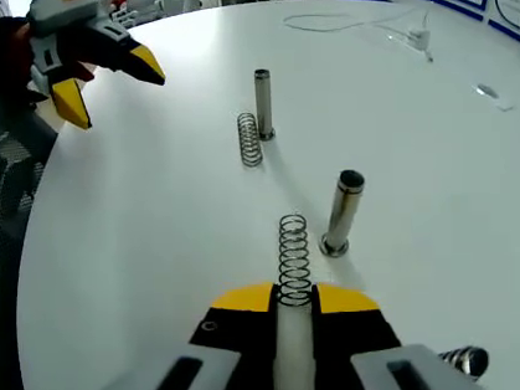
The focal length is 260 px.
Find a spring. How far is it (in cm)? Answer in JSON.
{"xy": [292, 255], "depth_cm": 14.2}
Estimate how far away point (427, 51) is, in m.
0.399
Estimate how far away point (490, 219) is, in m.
0.157
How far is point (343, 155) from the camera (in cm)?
20.4
